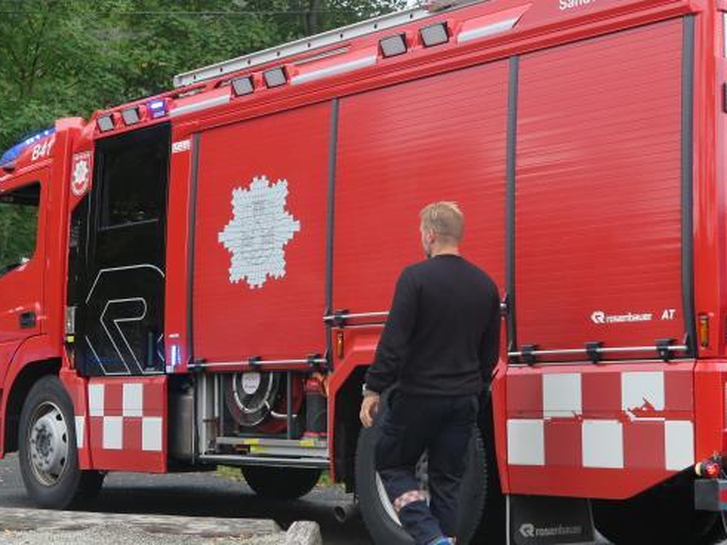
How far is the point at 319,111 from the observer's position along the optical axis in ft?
27.6

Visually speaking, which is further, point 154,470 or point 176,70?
point 176,70

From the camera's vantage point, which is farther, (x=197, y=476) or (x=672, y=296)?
(x=197, y=476)

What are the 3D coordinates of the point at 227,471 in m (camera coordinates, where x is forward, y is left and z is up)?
(13.54, 1.41, -2.06)

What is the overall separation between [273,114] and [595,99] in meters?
2.68

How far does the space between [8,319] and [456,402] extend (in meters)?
5.89

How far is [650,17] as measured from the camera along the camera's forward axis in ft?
21.5

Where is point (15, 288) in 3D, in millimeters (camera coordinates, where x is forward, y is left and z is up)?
(11034, 2955, -133)

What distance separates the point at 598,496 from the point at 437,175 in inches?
81.1

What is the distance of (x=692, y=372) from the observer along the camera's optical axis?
6149 millimetres

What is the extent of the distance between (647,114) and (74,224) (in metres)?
5.41

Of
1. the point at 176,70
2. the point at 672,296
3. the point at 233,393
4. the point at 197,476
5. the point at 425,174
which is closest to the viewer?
the point at 672,296

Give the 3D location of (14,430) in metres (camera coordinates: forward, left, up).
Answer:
(10.98, 2.95, -1.33)

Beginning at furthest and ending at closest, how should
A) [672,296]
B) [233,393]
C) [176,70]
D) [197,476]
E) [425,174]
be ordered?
[176,70] > [197,476] > [233,393] > [425,174] > [672,296]

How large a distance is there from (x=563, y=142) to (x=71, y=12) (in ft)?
78.3

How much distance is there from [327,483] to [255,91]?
4930 mm

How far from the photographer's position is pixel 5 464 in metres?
14.0

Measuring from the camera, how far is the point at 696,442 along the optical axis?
6125mm

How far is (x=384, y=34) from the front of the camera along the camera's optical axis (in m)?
8.21

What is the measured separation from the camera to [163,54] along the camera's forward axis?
29443 mm

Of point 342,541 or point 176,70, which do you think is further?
point 176,70

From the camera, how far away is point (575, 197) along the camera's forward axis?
6.80m

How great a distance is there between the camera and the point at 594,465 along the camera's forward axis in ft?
21.6
